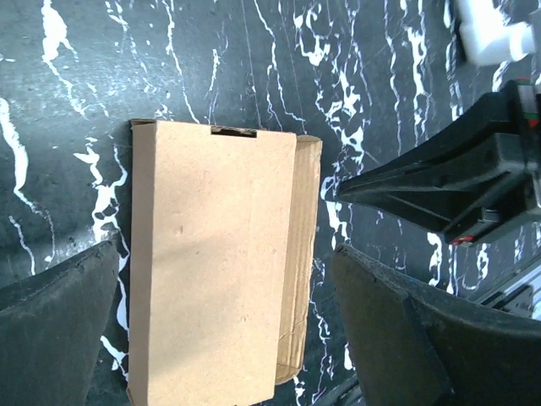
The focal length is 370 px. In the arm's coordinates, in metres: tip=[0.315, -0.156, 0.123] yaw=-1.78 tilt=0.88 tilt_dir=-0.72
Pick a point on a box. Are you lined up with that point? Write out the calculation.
Box: at (224, 179)
Going straight down, the gripper lands at: (172, 227)
Error right in the image ~ 0.031 m
Error up in the image ~ 0.024 m
Image right, in the arm's axes = (cos(yaw), sin(yaw)) = (cos(-1.78), sin(-1.78)) = (-0.208, -0.978)
Image up, in the arm's axes = (-sin(yaw), cos(yaw)) = (0.978, -0.208)
Move = error right * image right + error up * image up = 0.031 * (-0.208, -0.978) + 0.024 * (0.978, -0.208) = (0.017, -0.035) m
Target = tip + move = (0.315, -0.156) + (0.017, -0.035) = (0.332, -0.191) m
Length of the move = sqrt(0.017**2 + (-0.035)**2) = 0.039 m
Lined up (within 0.02 m)? 0.039 >= 0.02, so no
